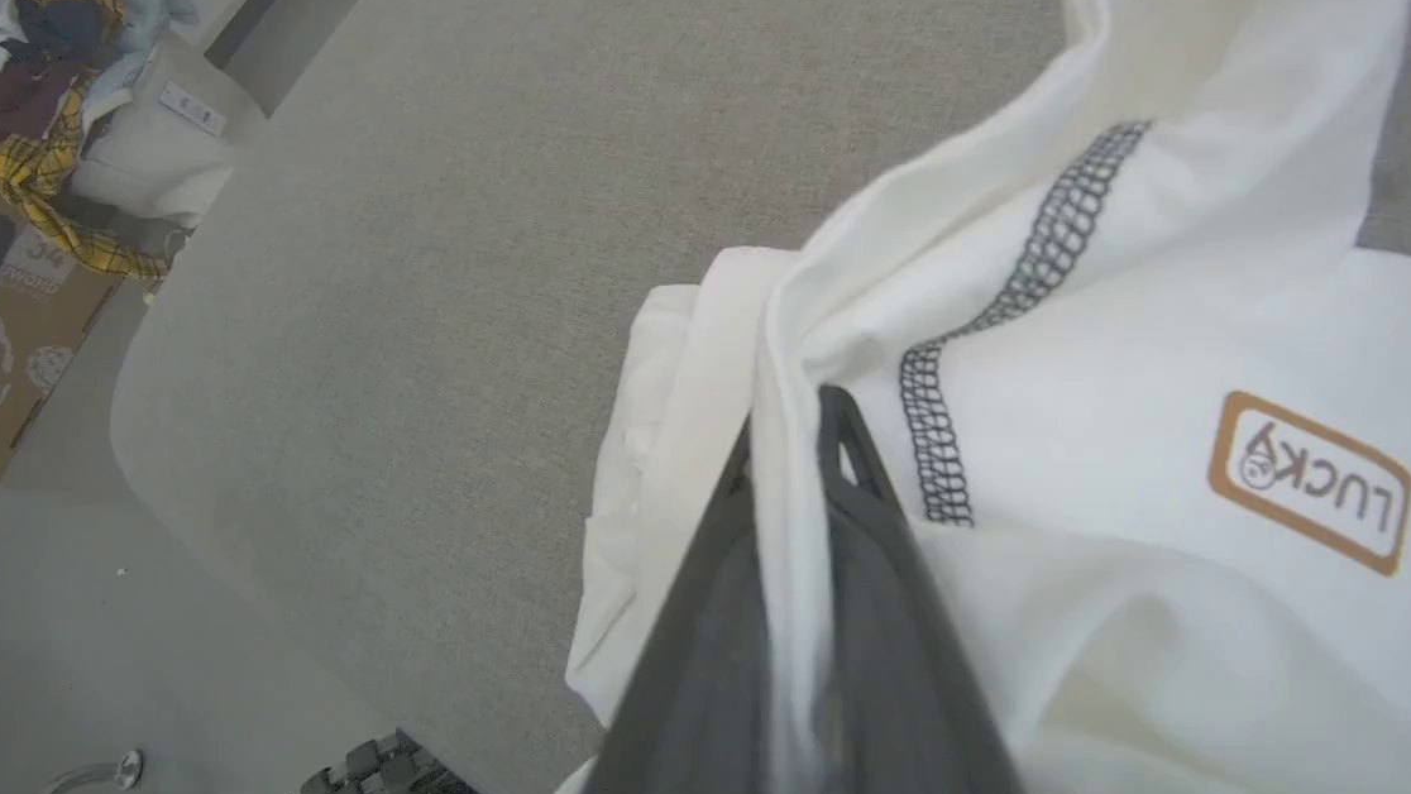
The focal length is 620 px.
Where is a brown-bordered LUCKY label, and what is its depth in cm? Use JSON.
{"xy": [1294, 470], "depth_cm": 13.2}
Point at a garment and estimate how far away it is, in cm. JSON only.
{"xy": [1098, 310], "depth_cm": 14.1}
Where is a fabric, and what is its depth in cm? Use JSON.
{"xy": [737, 44], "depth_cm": 26.3}
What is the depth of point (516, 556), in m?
0.212
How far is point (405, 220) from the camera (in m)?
0.313
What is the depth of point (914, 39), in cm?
22.9
